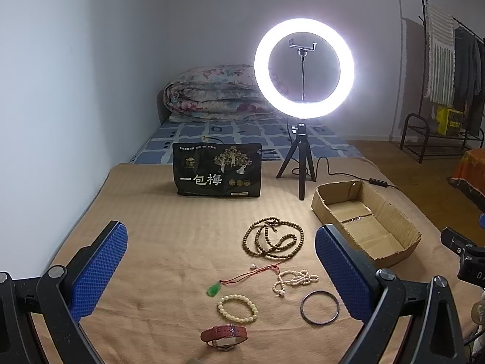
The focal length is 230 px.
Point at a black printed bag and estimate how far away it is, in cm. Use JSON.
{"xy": [217, 169], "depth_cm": 59.2}
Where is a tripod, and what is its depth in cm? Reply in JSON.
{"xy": [303, 71], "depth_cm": 50.1}
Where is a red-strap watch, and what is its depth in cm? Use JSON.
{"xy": [224, 335], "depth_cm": 22.8}
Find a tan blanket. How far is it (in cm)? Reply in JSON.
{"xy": [159, 222], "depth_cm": 51.0}
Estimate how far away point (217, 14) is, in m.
1.43
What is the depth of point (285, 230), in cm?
47.5
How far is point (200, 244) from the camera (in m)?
0.45
